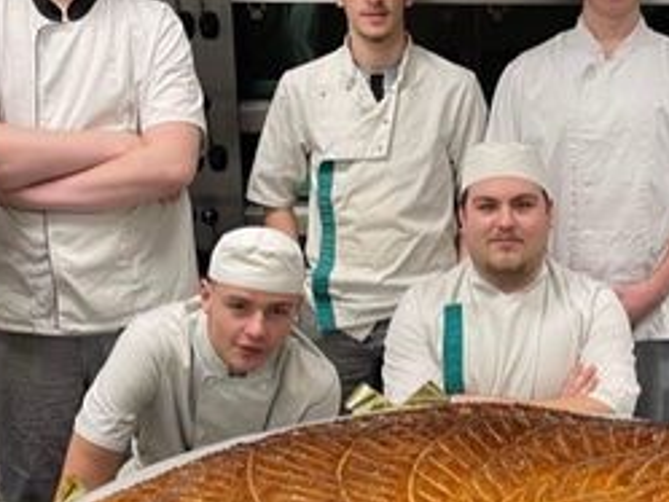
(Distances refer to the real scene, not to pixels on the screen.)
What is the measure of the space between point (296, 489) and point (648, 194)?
44.6 inches

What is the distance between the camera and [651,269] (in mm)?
2360

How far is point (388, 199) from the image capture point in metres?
2.42

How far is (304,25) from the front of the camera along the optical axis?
3.32m

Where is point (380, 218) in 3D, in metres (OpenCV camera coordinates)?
(0.09, -0.07, 2.43)

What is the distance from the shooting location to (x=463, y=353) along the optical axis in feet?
6.69

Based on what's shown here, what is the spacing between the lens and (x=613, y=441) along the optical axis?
1657mm

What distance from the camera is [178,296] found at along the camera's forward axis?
7.75 ft

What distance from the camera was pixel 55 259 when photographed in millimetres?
2232

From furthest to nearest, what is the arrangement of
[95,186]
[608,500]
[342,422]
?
[95,186], [342,422], [608,500]

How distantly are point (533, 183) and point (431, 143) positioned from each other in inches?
18.7

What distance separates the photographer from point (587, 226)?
93.7 inches

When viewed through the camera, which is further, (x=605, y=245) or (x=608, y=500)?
(x=605, y=245)

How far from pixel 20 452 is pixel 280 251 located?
0.86 metres

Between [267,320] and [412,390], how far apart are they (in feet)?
0.96

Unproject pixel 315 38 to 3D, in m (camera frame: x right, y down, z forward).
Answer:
(-0.05, -0.58, 3.33)

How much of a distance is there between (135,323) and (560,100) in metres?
0.98

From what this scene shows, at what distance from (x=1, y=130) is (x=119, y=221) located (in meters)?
0.25

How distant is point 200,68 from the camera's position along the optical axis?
333cm

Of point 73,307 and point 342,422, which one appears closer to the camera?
point 342,422

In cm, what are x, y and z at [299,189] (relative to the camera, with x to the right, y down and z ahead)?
(-7, -13, 262)

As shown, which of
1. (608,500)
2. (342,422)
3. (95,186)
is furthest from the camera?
(95,186)

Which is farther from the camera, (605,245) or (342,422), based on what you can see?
(605,245)
